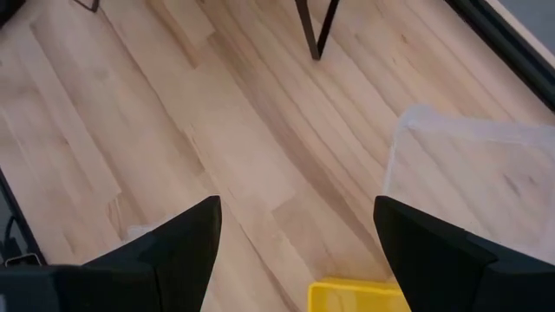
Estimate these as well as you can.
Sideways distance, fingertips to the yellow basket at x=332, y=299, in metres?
0.063 metres to the right or so.

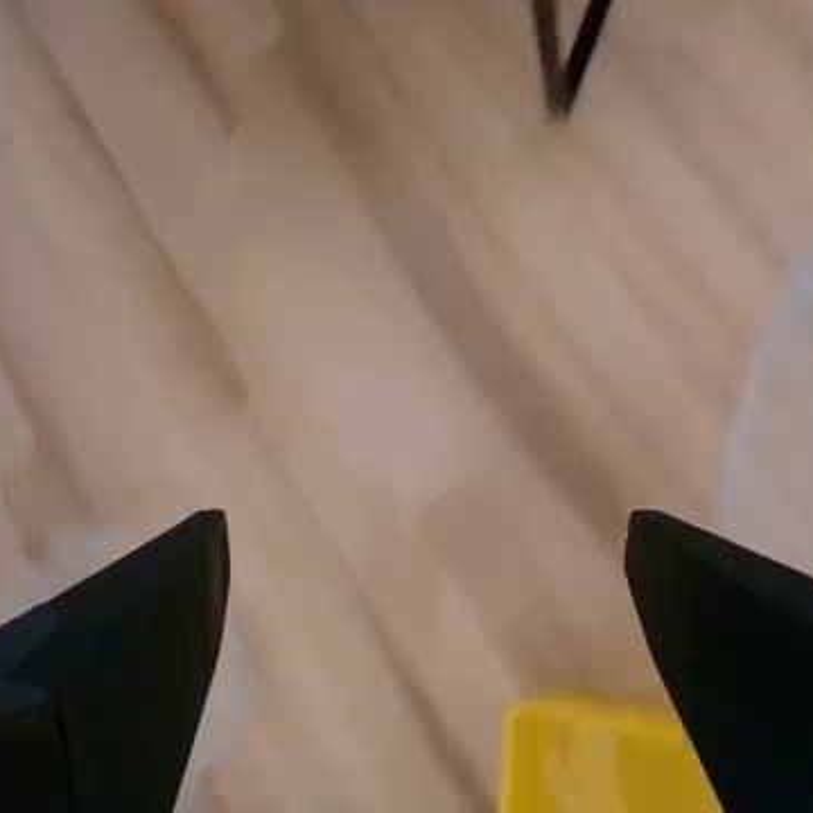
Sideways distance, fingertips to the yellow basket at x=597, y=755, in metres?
0.101 metres to the right or so.

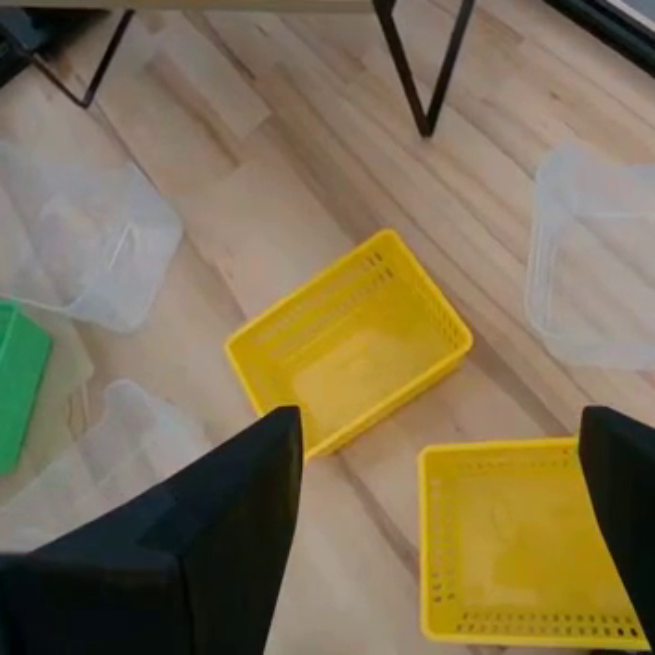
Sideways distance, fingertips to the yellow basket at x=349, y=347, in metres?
0.044 metres to the left or so.

